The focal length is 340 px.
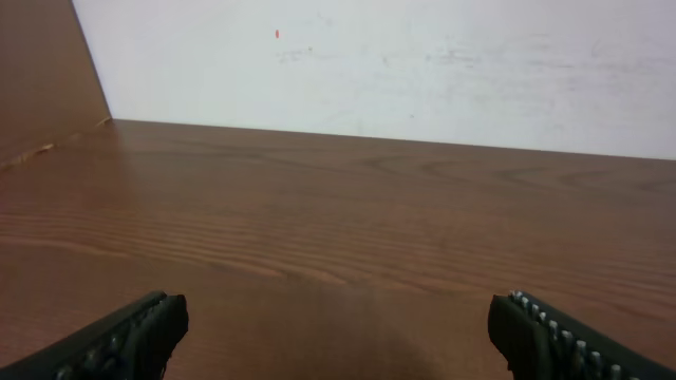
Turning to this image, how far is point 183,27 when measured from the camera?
54.3 cm

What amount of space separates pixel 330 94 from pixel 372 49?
0.098 metres

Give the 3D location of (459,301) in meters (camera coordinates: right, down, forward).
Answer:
(0.107, 0.100, 0.307)

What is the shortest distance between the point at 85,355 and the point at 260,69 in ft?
1.820

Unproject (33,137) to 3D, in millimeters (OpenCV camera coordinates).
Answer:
(-476, -82, 525)

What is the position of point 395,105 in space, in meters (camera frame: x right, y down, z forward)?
(0.090, -0.141, 0.563)

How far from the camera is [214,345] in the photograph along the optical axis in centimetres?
26.4

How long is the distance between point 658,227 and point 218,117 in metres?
0.662

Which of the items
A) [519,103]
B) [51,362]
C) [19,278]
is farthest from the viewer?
[519,103]

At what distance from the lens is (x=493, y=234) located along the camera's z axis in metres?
0.387

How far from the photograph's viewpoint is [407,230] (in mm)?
391

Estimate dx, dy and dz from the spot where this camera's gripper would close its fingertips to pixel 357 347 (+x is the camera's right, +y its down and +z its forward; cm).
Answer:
(1.4, 8.9, 17.1)

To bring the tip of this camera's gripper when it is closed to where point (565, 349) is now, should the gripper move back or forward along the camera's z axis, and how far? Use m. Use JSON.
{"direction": "back", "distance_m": 0.023}

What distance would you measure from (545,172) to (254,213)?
0.428 m

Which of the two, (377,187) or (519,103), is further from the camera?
(519,103)

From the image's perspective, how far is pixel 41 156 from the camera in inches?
20.56

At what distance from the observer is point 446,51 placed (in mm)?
511

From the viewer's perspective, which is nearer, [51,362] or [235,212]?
[51,362]

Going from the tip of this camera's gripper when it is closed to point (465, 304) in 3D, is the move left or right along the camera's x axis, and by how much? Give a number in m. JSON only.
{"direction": "right", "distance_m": 0.112}

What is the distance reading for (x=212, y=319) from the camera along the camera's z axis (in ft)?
0.934

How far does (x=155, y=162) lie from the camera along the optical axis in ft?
1.686

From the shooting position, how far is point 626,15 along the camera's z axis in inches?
18.15

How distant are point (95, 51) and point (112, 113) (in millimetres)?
112

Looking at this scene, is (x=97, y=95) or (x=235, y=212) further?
(x=97, y=95)

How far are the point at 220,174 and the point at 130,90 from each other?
0.289 meters

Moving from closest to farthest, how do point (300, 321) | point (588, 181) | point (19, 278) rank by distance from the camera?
point (300, 321) → point (19, 278) → point (588, 181)

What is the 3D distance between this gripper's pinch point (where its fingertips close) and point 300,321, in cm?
20.8
